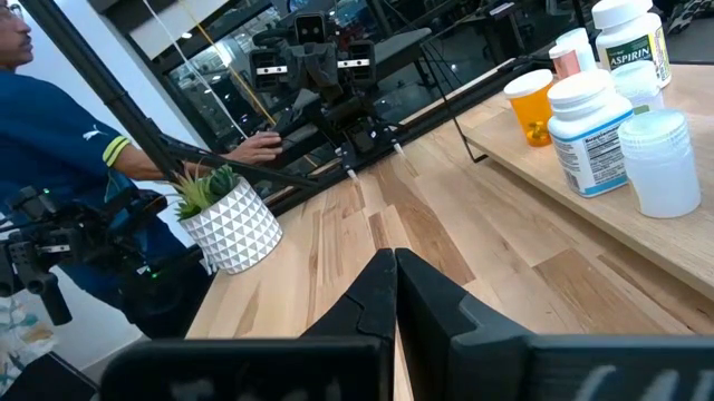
Camera-to-pixel 329,170 range?
Answer:
0.777 m
camera to pixel 193,27 distance pls
Answer:
3.213 m
checking depth order, pixel 176,166 or pixel 225,25 nearer the camera?
Answer:
Pixel 176,166
